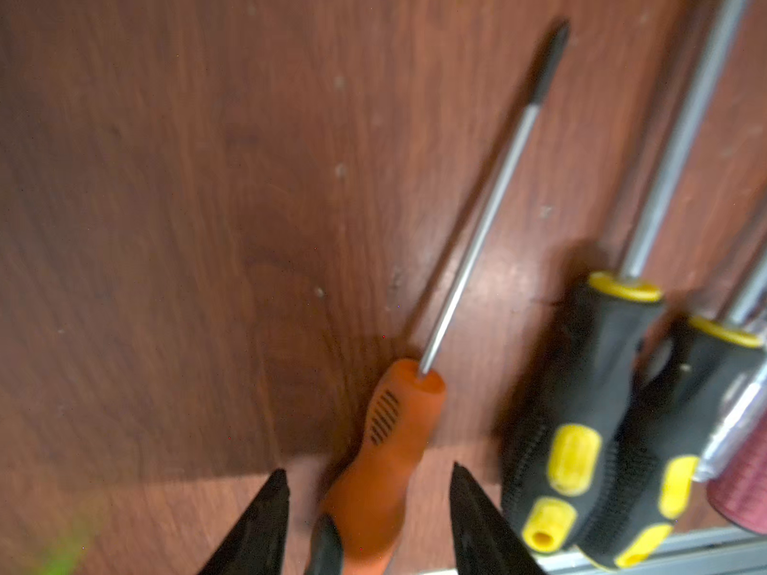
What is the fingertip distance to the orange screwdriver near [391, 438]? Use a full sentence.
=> The distance separating the orange screwdriver near [391, 438] from the fingertips is 1.7 cm.
